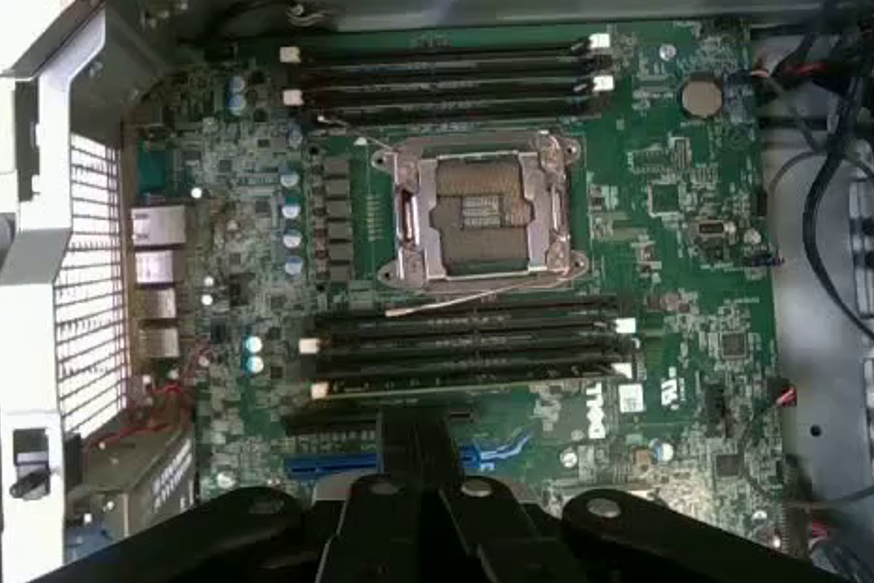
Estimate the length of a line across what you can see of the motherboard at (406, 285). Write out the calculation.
Actual size ≈ 30.2 cm
Edge pixels: (137, 288), (769, 281)
Apparent size = sqrt((769 - 137)^2 + (288 - 281)^2) = 632 px
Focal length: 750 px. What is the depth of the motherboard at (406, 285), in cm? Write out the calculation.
Distance from the camera = focal length * actual size / apparent size = 750 * 30.2 / 632 = 35.8 cm
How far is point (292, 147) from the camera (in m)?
0.357
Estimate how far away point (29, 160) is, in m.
0.223
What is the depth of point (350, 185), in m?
0.357
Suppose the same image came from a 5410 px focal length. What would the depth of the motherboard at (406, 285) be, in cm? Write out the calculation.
Distance from the camera = focal length * actual size / apparent size = 5410 * 30.2 / 632 = 258.5 cm
